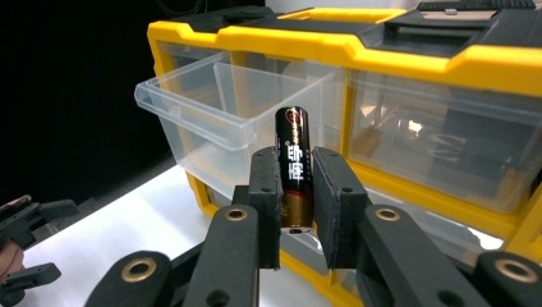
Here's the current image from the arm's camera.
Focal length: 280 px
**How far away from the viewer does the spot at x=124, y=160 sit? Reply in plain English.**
Estimated at 142.3 cm.

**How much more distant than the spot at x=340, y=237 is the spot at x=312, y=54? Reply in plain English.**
By about 12.1 cm.

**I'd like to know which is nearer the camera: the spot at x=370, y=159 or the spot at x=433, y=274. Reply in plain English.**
Closer: the spot at x=433, y=274

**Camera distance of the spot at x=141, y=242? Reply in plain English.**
Approximately 45.4 cm.

